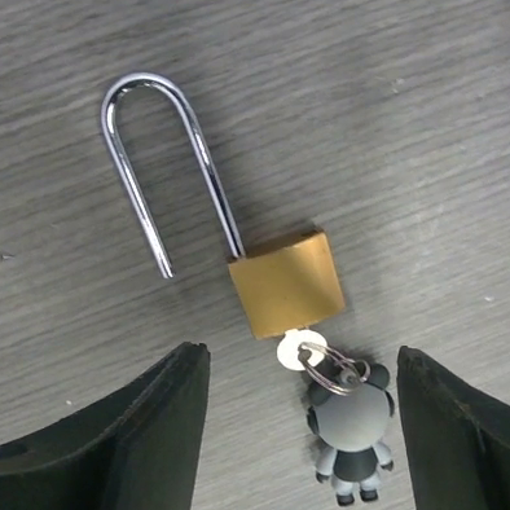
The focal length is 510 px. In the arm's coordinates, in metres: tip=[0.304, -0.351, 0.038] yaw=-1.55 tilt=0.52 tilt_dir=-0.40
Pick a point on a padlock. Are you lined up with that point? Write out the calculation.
Padlock: at (285, 281)
Where the gripper would land: (293, 337)
Error right in the picture ≈ -0.004 m
Error up in the picture ≈ 0.022 m
Picture right, in the arm's axes = (cos(yaw), sin(yaw)) = (cos(-1.55), sin(-1.55)) = (0.021, -1.000)
Picture up, in the arm's axes = (-sin(yaw), cos(yaw)) = (1.000, 0.021)
Move = error right · picture right + error up · picture up = -0.004 · (0.021, -1.000) + 0.022 · (1.000, 0.021) = (0.022, 0.004) m
Target = tip + move = (0.304, -0.351) + (0.022, 0.004) = (0.326, -0.347) m
Length of the move = √(0.022² + 0.004²) = 0.022 m
Lined up (within 0.02 m)? 0.022 ≥ 0.02, so no
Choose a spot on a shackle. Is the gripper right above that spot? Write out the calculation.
Shackle: at (139, 79)
Where the gripper would land: (293, 337)
Error right in the picture ≈ -0.038 m
Error up in the picture ≈ 0.076 m
Picture right, in the arm's axes = (cos(yaw), sin(yaw)) = (cos(-1.55), sin(-1.55)) = (0.021, -1.000)
Picture up, in the arm's axes = (-sin(yaw), cos(yaw)) = (1.000, 0.021)
Move = error right · picture right + error up · picture up = -0.038 · (0.021, -1.000) + 0.076 · (1.000, 0.021) = (0.075, 0.040) m
Target = tip + move = (0.304, -0.351) + (0.075, 0.040) = (0.379, -0.311) m
Length of the move = √(0.075² + 0.040²) = 0.085 m
Lined up (within 0.02 m)? 0.085 ≥ 0.02, so no
